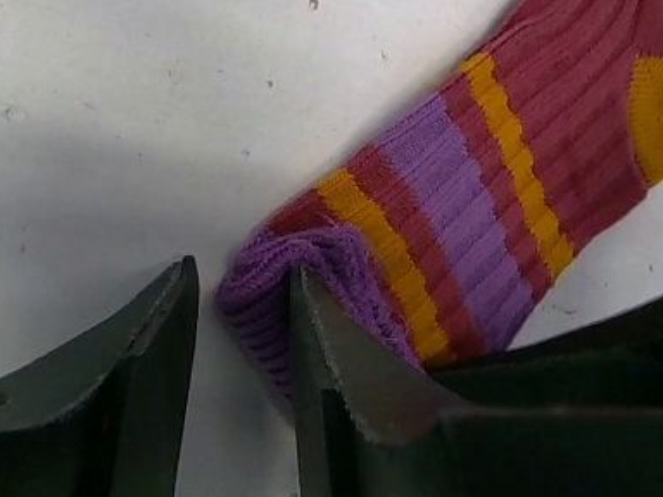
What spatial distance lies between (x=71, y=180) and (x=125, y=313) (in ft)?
0.127

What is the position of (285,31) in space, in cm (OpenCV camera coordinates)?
(-1.1, -5.1, 15.6)

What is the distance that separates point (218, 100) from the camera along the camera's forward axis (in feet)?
0.488

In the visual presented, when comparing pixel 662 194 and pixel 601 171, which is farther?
pixel 662 194

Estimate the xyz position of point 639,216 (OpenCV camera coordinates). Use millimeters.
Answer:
(112, -12, 257)

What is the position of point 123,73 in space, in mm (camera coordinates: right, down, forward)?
(-43, -36, 135)

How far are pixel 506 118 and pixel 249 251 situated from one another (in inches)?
3.31

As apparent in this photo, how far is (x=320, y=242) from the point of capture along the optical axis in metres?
0.158

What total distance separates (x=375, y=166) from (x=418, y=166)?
0.013 meters

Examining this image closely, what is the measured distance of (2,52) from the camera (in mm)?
120

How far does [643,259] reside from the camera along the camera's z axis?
26.3 cm

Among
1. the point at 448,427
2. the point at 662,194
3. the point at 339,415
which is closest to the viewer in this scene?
the point at 448,427

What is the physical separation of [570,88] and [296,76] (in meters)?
0.092

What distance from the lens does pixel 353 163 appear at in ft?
0.551

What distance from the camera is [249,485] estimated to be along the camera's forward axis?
0.173m

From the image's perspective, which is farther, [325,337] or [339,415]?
[325,337]

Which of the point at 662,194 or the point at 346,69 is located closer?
the point at 346,69

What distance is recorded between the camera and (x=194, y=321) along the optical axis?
0.146 metres

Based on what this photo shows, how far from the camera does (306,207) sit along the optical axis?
6.36 inches

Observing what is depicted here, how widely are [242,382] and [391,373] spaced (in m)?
0.084

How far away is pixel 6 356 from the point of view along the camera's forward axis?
131 millimetres

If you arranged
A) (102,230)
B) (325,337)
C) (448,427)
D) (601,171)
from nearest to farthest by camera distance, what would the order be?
(448,427) < (325,337) < (102,230) < (601,171)

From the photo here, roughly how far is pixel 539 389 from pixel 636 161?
104 mm
